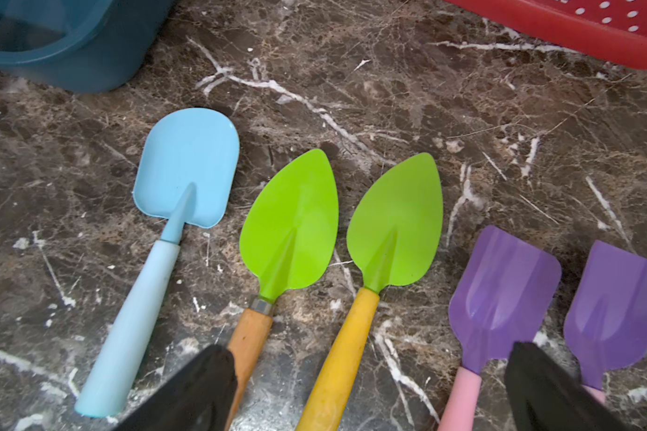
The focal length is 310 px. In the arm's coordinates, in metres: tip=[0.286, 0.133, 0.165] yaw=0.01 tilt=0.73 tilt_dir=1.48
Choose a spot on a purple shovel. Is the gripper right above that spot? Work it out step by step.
Purple shovel: pixel (501, 285)
Going straight down, the gripper lands at: (355, 309)
Gap right in the image ≈ 0.111 m
Gap up in the image ≈ 0.016 m
Image right, in the arm's axes = (cos(yaw), sin(yaw)) = (cos(0.01), sin(0.01)) = (1.000, 0.010)
Image up, in the arm's axes = (-sin(yaw), cos(yaw)) = (-0.010, 1.000)
Move = gap right × image right + gap up × image up = 0.111 × (1.000, 0.010) + 0.016 × (-0.010, 1.000) = (0.111, 0.017) m
Target = tip + move = (0.286, 0.133) + (0.111, 0.017) = (0.397, 0.150) m
Length of the move = √(0.111² + 0.017²) = 0.112 m
Lined up (within 0.02 m)? 0.112 ≥ 0.02, so no
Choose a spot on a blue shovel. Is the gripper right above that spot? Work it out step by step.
Blue shovel: pixel (187, 169)
Going straight down, the gripper lands at: (355, 309)
Gap right in the image ≈ -0.137 m
Gap up in the image ≈ 0.098 m
Image right, in the arm's axes = (cos(yaw), sin(yaw)) = (cos(0.01), sin(0.01)) = (1.000, 0.010)
Image up, in the arm's axes = (-sin(yaw), cos(yaw)) = (-0.010, 1.000)
Move = gap right × image right + gap up × image up = -0.137 × (1.000, 0.010) + 0.098 × (-0.010, 1.000) = (-0.138, 0.097) m
Target = tip + move = (0.286, 0.133) + (-0.138, 0.097) = (0.148, 0.230) m
Length of the move = √((-0.138)² + 0.097²) = 0.169 m
Lined up (within 0.02 m)? 0.169 ≥ 0.02, so no
